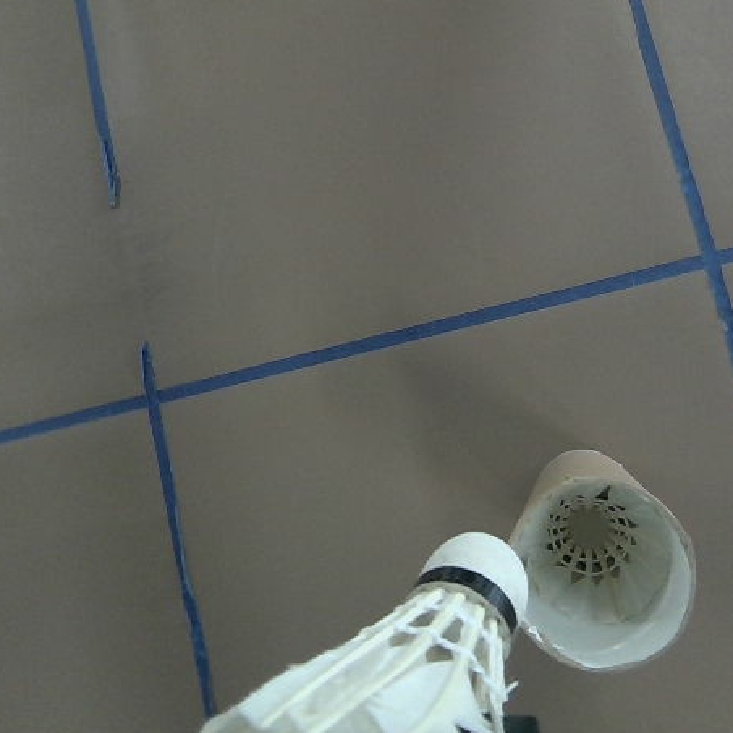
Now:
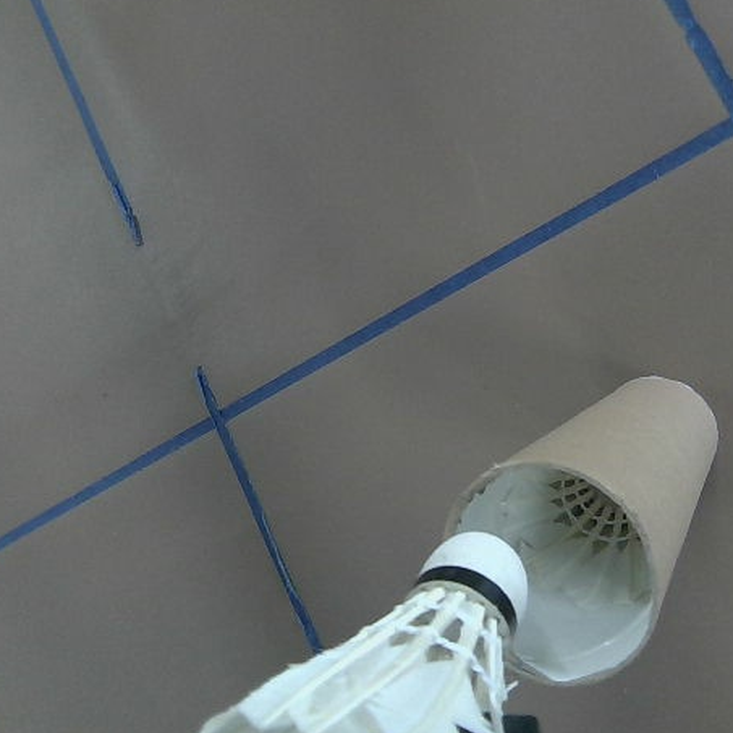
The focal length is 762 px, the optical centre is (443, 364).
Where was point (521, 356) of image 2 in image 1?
[480, 407]
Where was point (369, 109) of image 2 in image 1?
[393, 153]
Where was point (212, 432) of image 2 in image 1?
[142, 411]
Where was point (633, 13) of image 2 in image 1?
[643, 149]
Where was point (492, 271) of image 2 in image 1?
[472, 325]
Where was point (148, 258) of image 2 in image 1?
[120, 222]
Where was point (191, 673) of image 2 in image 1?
[39, 658]
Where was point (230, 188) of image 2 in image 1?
[232, 182]
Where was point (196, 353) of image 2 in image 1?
[147, 328]
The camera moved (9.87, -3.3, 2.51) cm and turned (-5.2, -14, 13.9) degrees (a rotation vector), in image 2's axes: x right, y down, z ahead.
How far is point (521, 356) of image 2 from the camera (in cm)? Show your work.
In image 1: (480, 407)
Lens distortion: small
Without the rotation = (480, 407) rotated by (5.2, 14, -13.9) degrees = (672, 305)
Parallax in x = 672 - 521 = 151 px
Pixels from centre = 672 - 443 = 229 px
Depth = (focal length * move right - pixels from centre * move ahead) / parallax = (762 * 9.87 - 229 * 2.51) / 151 = (7520.94 - 574.79) / 151 = 6946.15 / 151 = 46.0 cm
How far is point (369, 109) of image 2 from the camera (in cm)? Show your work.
In image 1: (393, 153)
Lens distortion: small
Without the rotation = (393, 153) rotated by (5.2, 14, -13.9) degrees = (520, 71)
Parallax in x = 520 - 369 = 151 px
Pixels from centre = 520 - 443 = 77 px
Depth = (focal length * move right - pixels from centre * move ahead) / parallax = (762 * 9.87 - 77 * 2.51) / 151 = (7520.94 - 193.27) / 151 = 7327.67 / 151 = 48.5 cm
